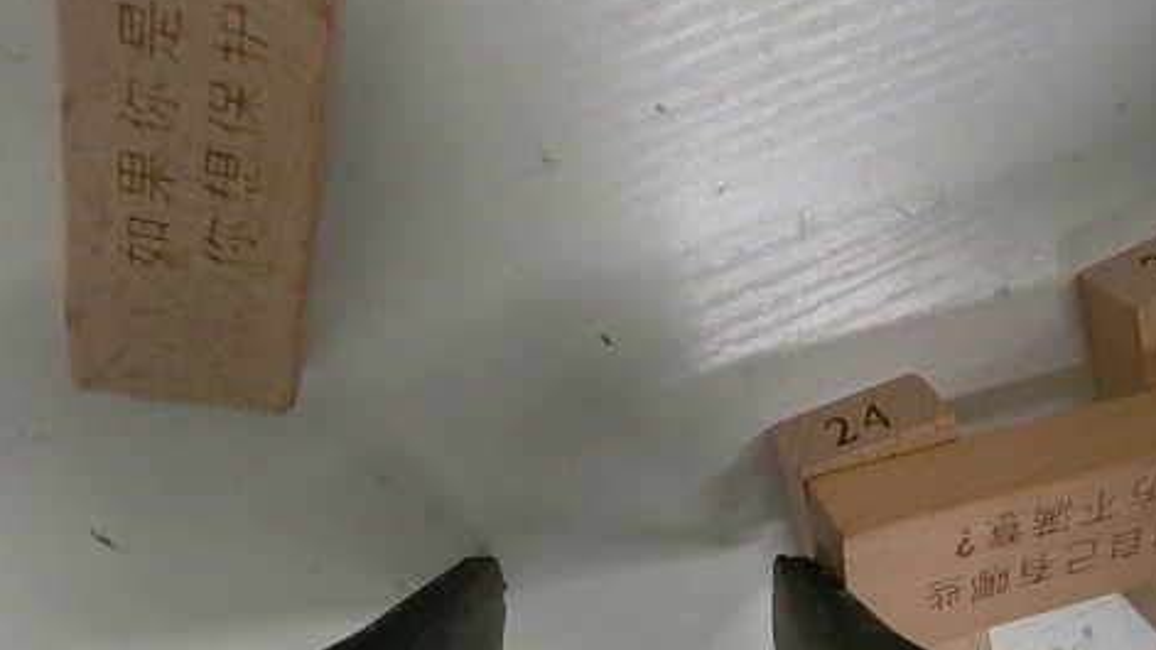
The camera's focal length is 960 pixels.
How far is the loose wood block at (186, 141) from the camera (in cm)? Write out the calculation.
True span ≈ 2.5 cm
Opposite edges: (62, 141), (325, 141)
Apparent span = 325 - 62 = 263 px
Distance from the camera = focal length · true span / apparent span = 960 · 2.5 / 263 = 9.1 cm
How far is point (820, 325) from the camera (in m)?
0.139
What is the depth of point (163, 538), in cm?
13.5
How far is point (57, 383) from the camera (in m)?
0.120
